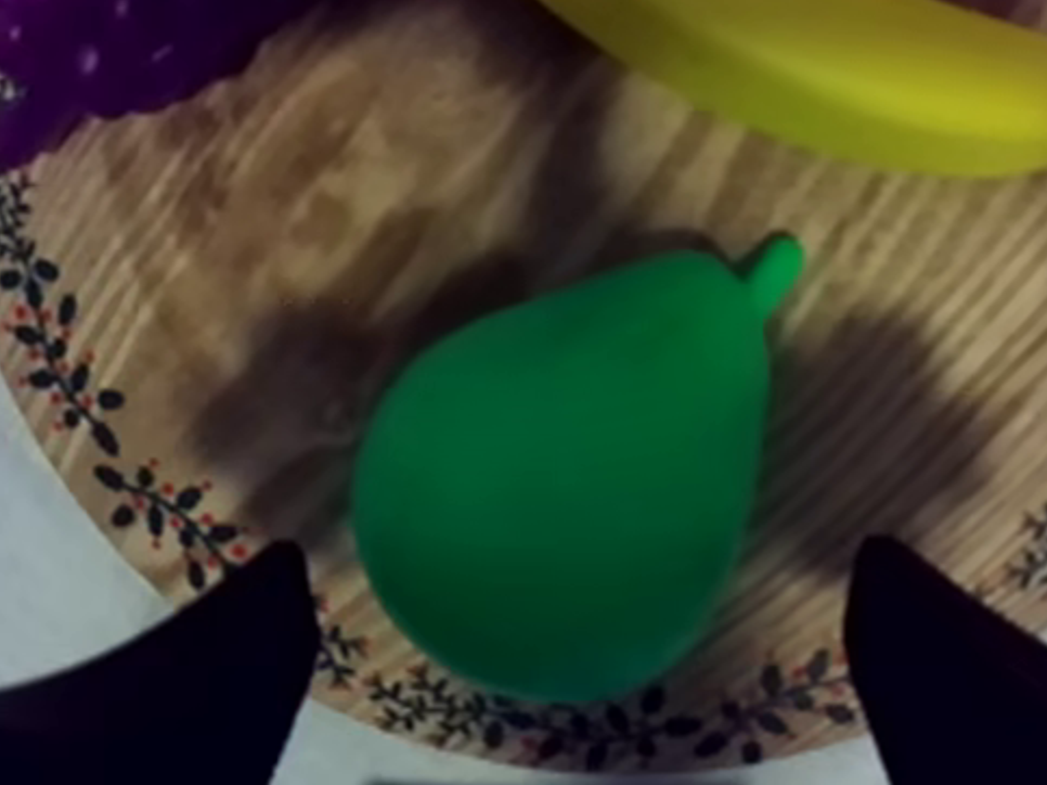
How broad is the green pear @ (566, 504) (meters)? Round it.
0.06

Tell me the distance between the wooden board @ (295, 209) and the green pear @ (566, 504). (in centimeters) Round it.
9

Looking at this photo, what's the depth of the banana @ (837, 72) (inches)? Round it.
4

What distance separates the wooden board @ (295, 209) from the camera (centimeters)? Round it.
16

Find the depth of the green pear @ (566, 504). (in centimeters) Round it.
12

